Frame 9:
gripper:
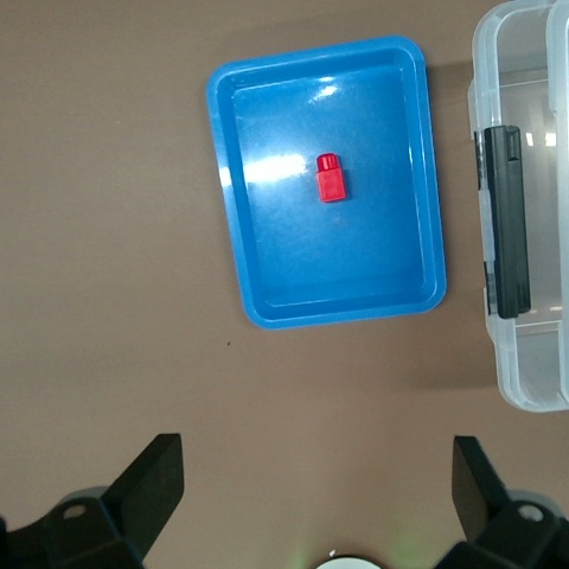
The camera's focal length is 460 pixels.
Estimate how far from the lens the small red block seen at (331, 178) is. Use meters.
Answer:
0.562 meters from the camera.
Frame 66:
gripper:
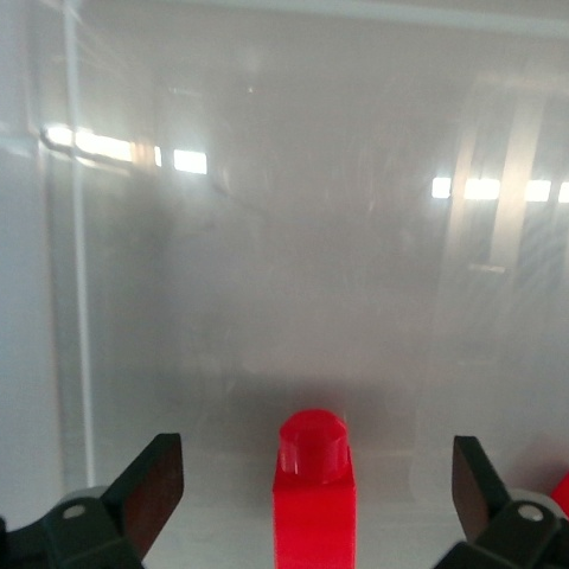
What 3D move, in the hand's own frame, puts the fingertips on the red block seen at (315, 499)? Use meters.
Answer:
It's 0.001 meters left, 0.015 meters down and 0.002 meters forward.
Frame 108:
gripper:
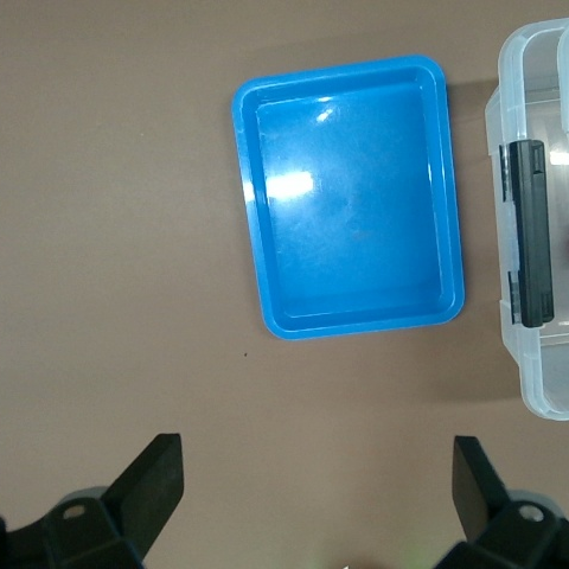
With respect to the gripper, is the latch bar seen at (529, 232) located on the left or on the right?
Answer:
It's right for the latch bar seen at (529, 232).
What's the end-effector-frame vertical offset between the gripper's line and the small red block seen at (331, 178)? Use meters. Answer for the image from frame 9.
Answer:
Nudge it 0.163 meters up.
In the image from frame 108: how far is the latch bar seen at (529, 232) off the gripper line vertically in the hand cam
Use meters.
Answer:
0.092 meters up.
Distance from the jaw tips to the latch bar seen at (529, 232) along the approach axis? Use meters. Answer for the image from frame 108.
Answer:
Approximately 0.281 meters.
